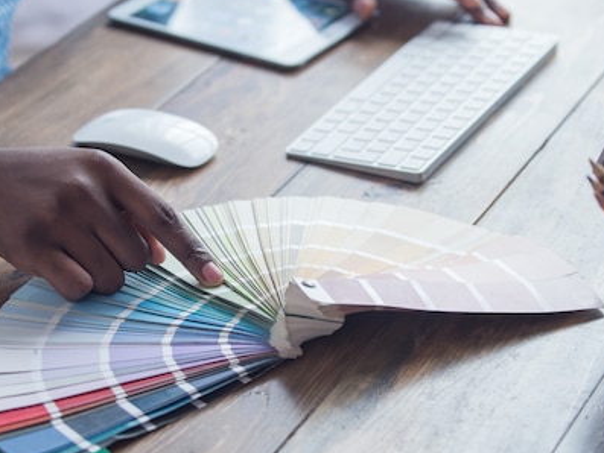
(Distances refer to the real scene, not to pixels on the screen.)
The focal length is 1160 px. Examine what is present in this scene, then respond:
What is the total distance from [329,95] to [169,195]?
0.86ft

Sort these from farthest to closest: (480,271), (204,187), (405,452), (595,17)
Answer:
(595,17) → (204,187) → (480,271) → (405,452)

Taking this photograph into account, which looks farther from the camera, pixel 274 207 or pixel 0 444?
pixel 274 207

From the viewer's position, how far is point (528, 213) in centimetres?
111

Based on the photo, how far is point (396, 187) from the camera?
1163 mm

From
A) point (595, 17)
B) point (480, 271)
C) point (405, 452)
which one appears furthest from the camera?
point (595, 17)

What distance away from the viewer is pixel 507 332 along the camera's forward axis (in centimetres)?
95

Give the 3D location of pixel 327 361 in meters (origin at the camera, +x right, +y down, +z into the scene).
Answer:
(0.02, 0.11, 0.93)

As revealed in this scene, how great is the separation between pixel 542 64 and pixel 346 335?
57cm

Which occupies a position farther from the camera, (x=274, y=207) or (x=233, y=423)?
(x=274, y=207)

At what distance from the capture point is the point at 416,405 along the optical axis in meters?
0.87

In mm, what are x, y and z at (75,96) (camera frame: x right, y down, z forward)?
(-265, -152, 1364)

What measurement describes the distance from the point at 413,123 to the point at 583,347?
1.32ft

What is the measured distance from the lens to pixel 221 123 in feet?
4.26

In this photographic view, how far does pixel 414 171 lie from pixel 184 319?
0.32 m

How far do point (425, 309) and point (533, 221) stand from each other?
0.20m

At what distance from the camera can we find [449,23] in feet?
4.86

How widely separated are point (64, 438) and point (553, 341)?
391mm

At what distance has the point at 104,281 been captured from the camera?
1.01 m

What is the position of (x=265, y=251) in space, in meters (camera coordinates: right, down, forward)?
(-0.03, 0.02, 1.05)

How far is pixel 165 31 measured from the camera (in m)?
1.48

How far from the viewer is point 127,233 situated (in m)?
1.04

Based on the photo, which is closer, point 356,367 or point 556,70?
point 356,367
